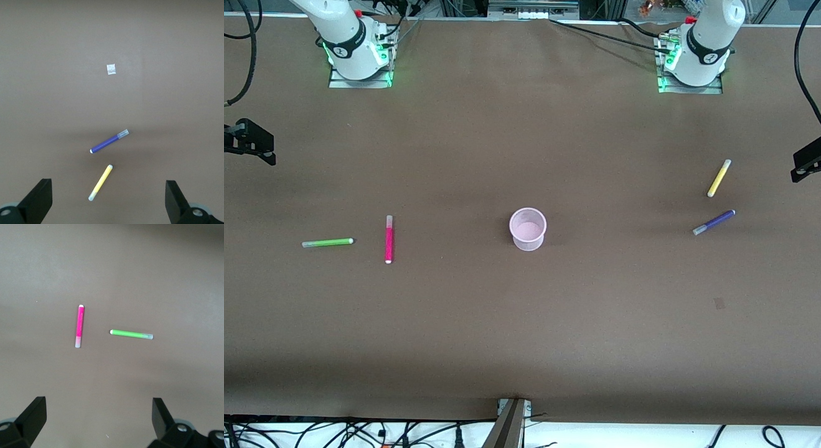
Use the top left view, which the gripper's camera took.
Input: What's the camera's distance to the yellow pen at (x=101, y=182)? Use centimetres.
Output: About 60.5cm from the camera.
Input: Give me the depth of the purple pen at (x=109, y=142). Use centimetres.
Output: That's 59.4cm.
Input: dist the spot at (x=222, y=39) to the purple pen at (x=109, y=142)? Use centimetres.
Output: Looks like 45.7cm.
Input: Estimate the real-world distance between the yellow pen at (x=101, y=182) and the spot at (x=198, y=162). Use centimetres.
Output: Roughly 31.4cm.
Input: Distance of the spot at (x=222, y=39) from camera < 30cm? (yes/no)
Output: No.
